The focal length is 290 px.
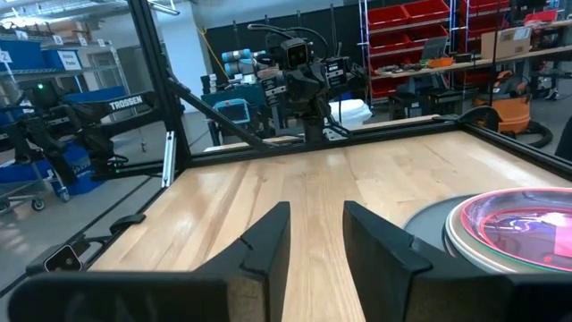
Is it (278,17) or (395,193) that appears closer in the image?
(395,193)

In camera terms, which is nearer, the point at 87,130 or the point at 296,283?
the point at 296,283

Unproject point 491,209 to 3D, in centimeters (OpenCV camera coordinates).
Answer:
(23.0, 5.2, 32.4)

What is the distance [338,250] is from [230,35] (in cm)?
520.5

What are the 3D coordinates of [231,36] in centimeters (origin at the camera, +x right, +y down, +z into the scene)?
(-95.0, -216.5, 491.7)

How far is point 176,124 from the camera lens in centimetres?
73.9

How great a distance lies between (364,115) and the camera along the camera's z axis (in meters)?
2.511

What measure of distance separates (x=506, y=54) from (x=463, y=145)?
2841 millimetres

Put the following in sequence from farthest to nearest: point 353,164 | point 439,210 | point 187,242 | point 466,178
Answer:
point 353,164, point 466,178, point 187,242, point 439,210

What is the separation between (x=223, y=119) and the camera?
733 mm

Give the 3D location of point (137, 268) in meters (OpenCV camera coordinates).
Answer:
(-0.207, 0.145, 0.395)

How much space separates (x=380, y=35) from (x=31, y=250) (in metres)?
4.992

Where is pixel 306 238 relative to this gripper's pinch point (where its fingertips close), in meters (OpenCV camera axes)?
(0.015, 0.085, 0.291)

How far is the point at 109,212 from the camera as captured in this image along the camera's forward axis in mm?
2866

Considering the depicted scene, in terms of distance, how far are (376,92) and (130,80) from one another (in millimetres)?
3836

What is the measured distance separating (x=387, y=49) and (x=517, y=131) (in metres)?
2.362

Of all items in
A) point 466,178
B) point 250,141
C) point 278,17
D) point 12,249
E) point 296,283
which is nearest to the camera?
point 296,283

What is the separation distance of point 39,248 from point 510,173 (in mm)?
3185

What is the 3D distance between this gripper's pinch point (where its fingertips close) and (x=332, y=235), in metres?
0.301

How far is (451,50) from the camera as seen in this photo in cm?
401.6

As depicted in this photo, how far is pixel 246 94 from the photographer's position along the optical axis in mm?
2865

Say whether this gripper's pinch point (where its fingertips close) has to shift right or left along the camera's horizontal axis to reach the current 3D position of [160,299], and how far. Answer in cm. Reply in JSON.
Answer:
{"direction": "left", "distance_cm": 2.6}

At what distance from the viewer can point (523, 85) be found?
110.76 inches

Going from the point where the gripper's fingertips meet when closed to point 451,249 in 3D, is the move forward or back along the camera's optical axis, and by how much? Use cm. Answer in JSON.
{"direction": "forward", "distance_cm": 16.7}

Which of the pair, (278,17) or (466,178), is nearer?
(466,178)

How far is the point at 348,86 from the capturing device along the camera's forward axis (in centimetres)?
62.3

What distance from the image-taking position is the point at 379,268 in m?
0.074
